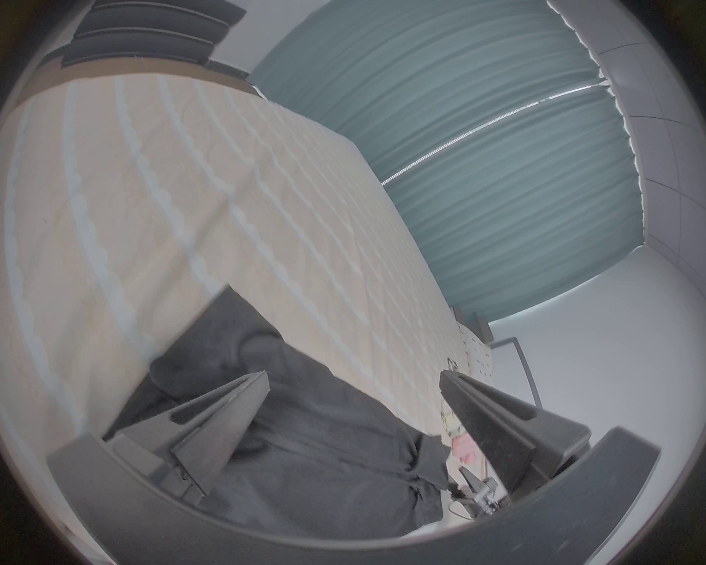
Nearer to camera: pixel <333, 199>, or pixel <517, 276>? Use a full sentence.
When pixel <333, 199> and pixel <517, 276> are compared by distance to the camera, the closer is pixel <333, 199>.
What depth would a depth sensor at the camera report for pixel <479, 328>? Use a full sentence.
In camera coordinates, pixel <479, 328> has a depth of 169.1 cm.
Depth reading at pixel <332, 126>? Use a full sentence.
The estimated depth of pixel <332, 126> from the camera is 136.1 cm.
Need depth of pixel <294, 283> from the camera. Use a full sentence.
From where the picture was taken, pixel <294, 283> is about 23.7 cm away.
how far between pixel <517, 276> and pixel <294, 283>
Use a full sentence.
The vector from pixel <517, 276> to pixel <294, 283> has a length of 203.1 cm.
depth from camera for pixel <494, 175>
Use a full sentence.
The range from the camera to pixel <494, 175> is 112.3 cm.
